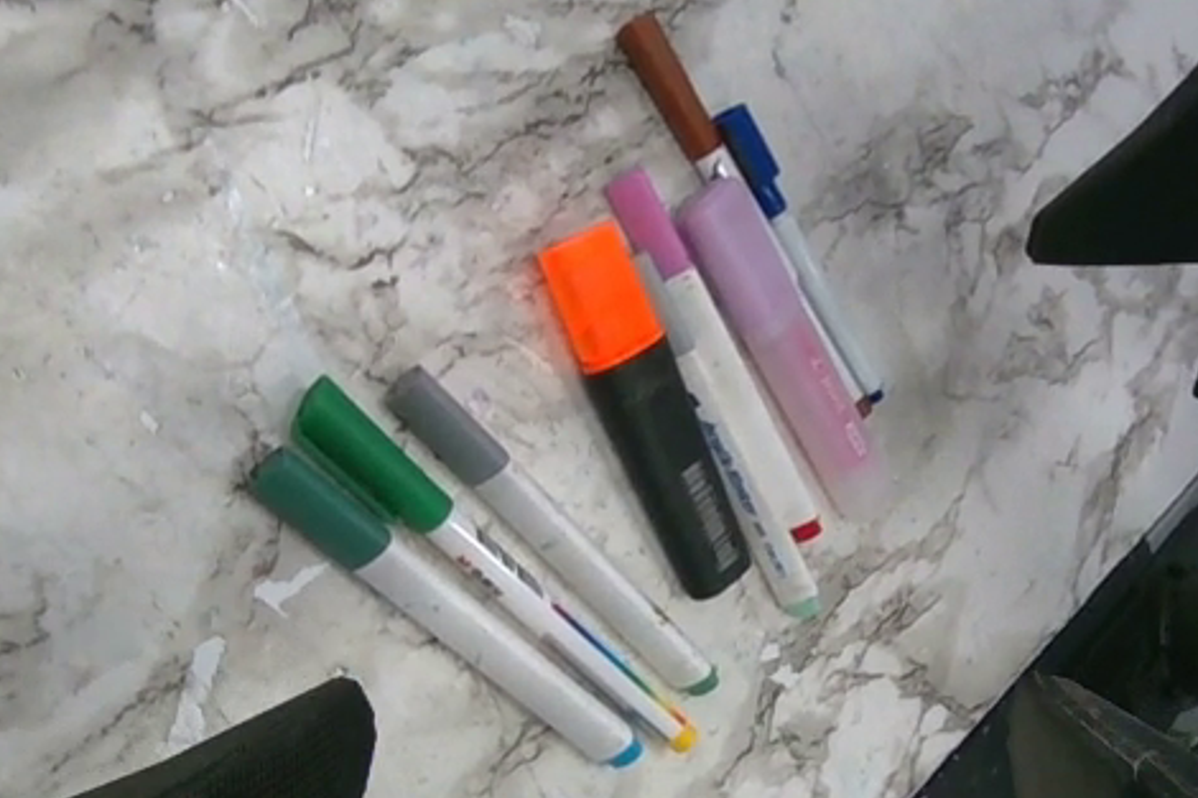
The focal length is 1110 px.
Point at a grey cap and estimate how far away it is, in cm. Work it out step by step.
Pixel: (419, 401)
Endpoints: (397, 379), (493, 475)
Size in the image = sqrt((493 - 397)**2 + (475 - 379)**2) = 136 px
True size ~ 3.1 cm
Distance = focal length * true size / size in the image = 1110 * 3.1 / 136 = 25.3 cm
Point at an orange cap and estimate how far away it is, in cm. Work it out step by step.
Pixel: (600, 299)
Endpoints: (573, 237), (626, 361)
Size in the image = sqrt((626 - 573)**2 + (361 - 237)**2) = 135 px
True size ~ 3.4 cm
Distance = focal length * true size / size in the image = 1110 * 3.4 / 135 = 28.0 cm
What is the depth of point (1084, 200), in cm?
30.5
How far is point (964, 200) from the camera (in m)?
0.428
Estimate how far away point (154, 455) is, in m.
0.224
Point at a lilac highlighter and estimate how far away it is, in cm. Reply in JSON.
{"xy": [727, 235], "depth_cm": 31.6}
